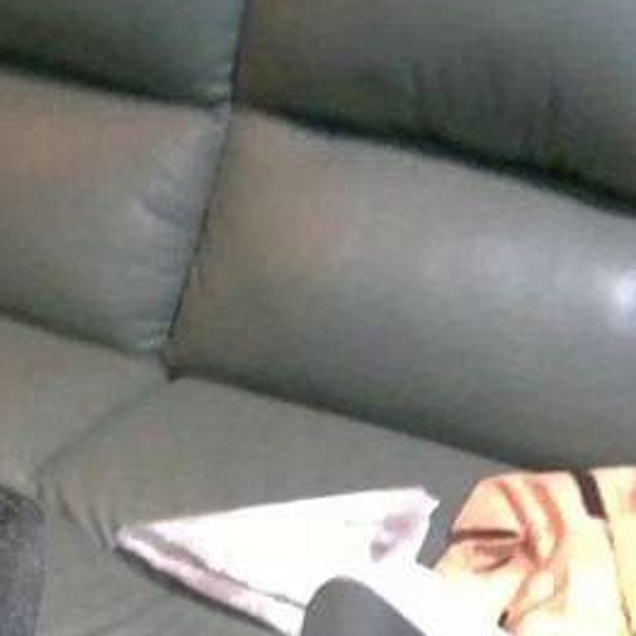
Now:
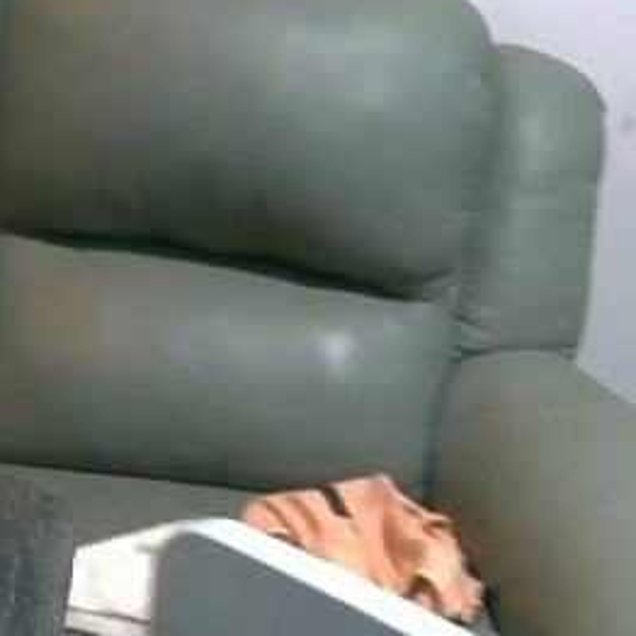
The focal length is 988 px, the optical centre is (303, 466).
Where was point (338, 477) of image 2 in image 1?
[602, 460]
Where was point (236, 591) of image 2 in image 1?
out of view
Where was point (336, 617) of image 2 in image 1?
out of view
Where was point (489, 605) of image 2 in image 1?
out of view
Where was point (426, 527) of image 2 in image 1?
out of view
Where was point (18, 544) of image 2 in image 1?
on the gripper
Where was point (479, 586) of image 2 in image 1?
out of view
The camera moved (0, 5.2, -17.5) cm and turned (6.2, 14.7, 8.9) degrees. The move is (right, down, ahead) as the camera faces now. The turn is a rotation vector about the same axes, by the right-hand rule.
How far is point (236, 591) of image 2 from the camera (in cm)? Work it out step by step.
Same point in image 1: out of view, so can't triangulate
Depth by eye ≈ 52.5 cm
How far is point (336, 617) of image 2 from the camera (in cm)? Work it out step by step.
Same point in image 1: out of view, so can't triangulate
Depth by eye ≈ 49.0 cm
